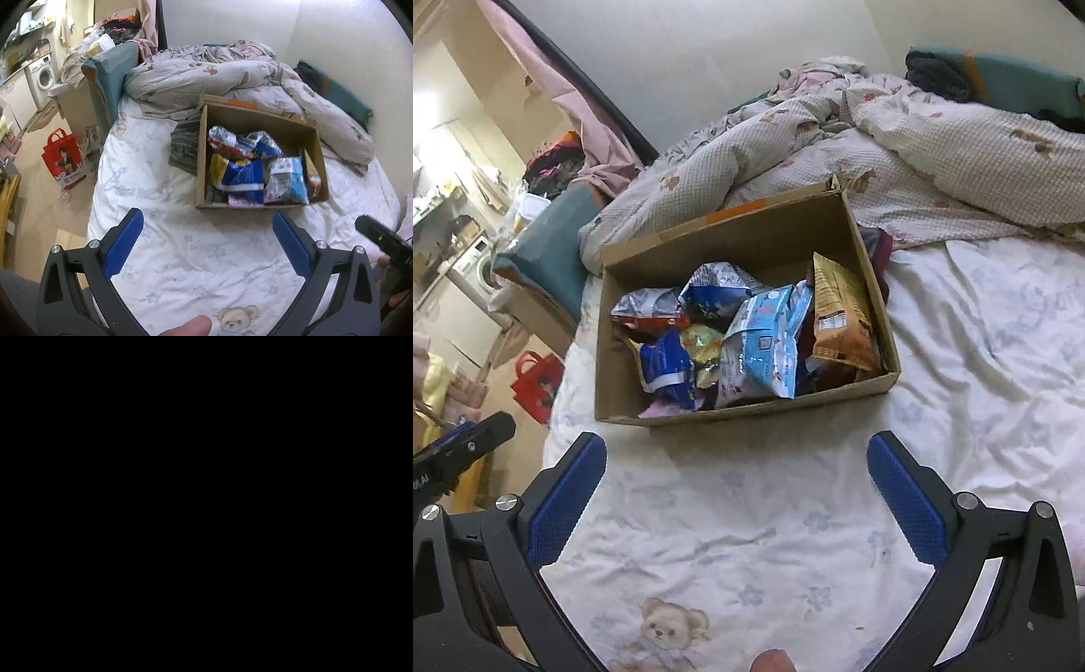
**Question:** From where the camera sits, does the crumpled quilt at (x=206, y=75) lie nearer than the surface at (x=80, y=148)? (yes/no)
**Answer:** Yes

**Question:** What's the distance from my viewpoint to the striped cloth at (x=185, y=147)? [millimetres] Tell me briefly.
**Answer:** Around 365 millimeters.

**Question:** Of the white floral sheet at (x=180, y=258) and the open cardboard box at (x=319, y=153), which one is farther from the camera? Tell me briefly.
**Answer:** The open cardboard box is the farther one.

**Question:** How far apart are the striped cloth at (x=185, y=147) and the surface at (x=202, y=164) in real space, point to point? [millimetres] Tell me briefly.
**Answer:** Close to 127 millimeters.

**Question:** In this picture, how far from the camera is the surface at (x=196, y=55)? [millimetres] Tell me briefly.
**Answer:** The surface at (x=196, y=55) sits about 1027 millimeters away.

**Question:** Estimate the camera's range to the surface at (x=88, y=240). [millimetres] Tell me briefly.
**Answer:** 229 millimeters.

